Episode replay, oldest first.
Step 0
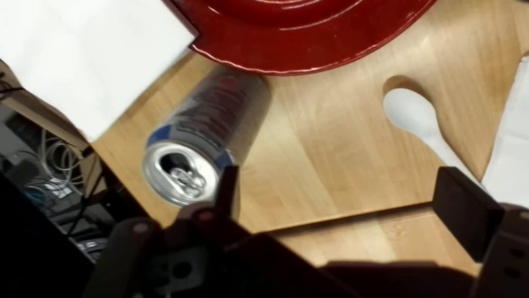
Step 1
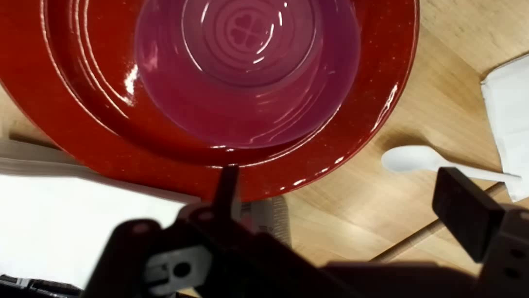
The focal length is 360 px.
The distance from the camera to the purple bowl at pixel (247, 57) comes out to 232mm.
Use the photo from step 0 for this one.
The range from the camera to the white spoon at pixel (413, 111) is 285mm.
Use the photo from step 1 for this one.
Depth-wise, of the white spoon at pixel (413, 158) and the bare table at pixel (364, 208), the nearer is the white spoon.
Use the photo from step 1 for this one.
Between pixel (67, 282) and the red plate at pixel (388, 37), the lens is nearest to the red plate at pixel (388, 37).
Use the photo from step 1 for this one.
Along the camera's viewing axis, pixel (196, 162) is 288mm out.
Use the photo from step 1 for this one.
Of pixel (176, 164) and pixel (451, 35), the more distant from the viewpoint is pixel (176, 164).
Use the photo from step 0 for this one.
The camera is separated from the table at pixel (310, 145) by 337mm.
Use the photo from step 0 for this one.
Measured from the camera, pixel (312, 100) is 310mm away.
